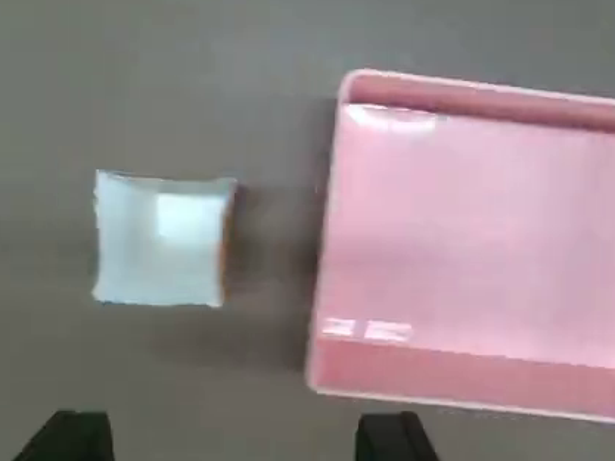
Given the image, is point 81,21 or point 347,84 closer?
point 347,84

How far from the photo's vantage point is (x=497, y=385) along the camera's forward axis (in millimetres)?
477

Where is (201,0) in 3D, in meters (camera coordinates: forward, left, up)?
(0.484, 0.091, 0.195)

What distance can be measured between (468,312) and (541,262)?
0.262 feet

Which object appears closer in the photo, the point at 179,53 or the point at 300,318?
the point at 179,53

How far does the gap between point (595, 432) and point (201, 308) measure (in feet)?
1.296

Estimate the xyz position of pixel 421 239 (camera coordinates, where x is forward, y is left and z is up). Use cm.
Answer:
(52.1, -10.2, -0.8)

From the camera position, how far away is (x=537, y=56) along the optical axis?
504 mm

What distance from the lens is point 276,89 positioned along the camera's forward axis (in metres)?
0.498

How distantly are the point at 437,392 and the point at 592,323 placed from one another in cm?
18.9

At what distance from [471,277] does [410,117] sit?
156mm

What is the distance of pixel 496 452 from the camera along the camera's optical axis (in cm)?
55.4

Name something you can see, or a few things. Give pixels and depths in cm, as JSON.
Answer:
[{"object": "pink tray", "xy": [491, 380], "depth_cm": 48.6}]

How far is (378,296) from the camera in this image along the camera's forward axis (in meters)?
0.527

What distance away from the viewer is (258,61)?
1.619ft

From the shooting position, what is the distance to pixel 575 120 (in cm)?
48.1

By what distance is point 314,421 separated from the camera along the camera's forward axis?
542 mm
